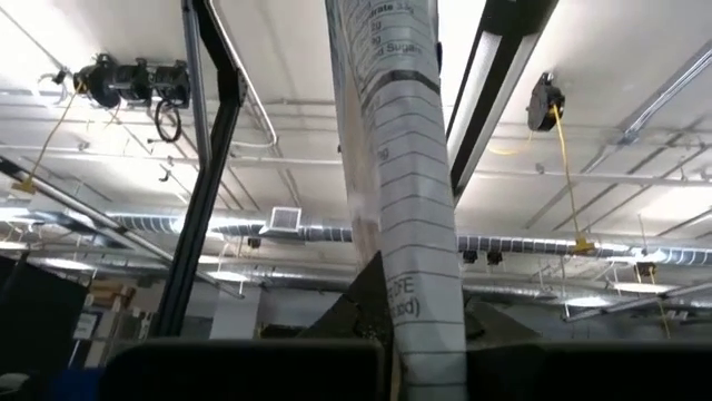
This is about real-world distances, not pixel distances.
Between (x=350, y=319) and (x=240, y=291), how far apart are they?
5372 millimetres

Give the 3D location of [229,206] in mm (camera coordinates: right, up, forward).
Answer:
(-1510, -47, 4220)

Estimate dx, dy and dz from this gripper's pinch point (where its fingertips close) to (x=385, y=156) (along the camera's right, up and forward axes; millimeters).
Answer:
(-5, 27, -40)

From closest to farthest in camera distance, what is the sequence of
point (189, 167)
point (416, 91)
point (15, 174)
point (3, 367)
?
point (416, 91) → point (3, 367) → point (15, 174) → point (189, 167)

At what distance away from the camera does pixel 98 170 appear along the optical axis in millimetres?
3580

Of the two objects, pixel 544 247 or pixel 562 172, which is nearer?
pixel 562 172

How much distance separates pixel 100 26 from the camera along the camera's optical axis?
226.6cm

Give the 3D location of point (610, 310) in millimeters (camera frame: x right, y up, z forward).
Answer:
(2989, -1275, 4219)

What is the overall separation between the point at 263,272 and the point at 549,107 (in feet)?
12.786

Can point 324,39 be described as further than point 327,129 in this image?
No

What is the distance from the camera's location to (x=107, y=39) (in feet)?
7.746

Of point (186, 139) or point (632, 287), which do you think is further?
point (632, 287)

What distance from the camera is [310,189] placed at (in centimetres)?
376.7

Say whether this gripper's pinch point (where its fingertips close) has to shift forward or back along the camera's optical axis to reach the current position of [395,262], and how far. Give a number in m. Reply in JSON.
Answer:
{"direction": "back", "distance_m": 0.045}

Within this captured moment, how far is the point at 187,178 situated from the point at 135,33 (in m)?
1.536

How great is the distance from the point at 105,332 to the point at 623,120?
16.158 feet

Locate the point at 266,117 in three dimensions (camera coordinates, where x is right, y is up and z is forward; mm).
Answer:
(-734, 680, 2872)

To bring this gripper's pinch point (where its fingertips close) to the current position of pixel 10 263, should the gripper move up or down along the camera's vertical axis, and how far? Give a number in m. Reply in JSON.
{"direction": "down", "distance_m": 0.369}

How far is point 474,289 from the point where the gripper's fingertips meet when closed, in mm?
4707

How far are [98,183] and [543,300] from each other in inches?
206.89

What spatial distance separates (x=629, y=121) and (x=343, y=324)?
10.008 feet

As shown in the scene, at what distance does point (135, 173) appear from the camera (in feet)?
11.631

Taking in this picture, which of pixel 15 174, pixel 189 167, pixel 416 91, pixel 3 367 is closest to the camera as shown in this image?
pixel 416 91

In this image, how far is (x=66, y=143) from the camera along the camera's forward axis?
3301mm

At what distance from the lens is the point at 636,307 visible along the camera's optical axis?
424.5 cm

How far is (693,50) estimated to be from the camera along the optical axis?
6.313 feet

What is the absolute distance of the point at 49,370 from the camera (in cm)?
252.6
